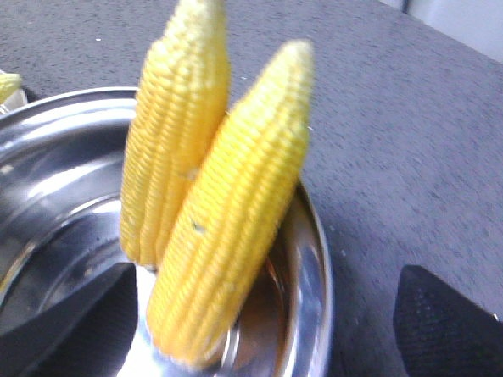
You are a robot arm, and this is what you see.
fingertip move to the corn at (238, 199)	Left by 1.4 cm, up by 0.2 cm and forward by 6.6 cm.
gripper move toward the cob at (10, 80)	Left by 24.2 cm, up by 2.4 cm and forward by 30.8 cm.
